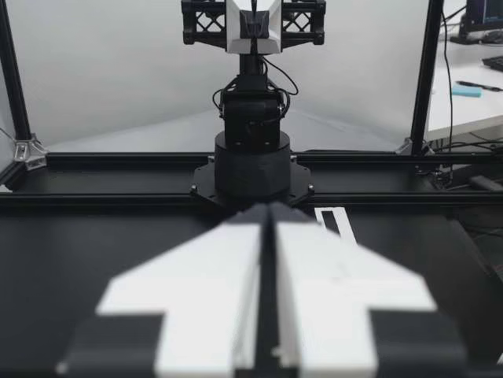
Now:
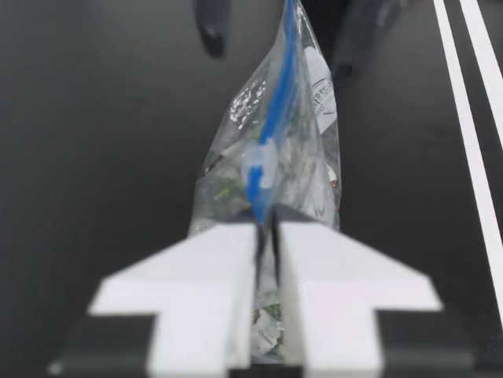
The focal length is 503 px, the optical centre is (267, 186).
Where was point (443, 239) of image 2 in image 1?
out of view
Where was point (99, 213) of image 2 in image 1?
out of view
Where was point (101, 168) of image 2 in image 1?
out of view
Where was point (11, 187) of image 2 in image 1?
out of view
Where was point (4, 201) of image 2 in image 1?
out of view
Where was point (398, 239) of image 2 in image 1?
out of view
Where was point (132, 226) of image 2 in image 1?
out of view
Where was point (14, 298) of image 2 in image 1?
out of view
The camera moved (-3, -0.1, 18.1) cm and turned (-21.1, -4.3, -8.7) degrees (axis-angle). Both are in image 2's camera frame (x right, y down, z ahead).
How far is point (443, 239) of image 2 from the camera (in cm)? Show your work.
In image 1: out of view, so can't triangulate
Depth ~ 31.4 cm
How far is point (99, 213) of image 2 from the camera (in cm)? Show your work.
In image 1: out of view, so can't triangulate
Depth ~ 29.7 cm
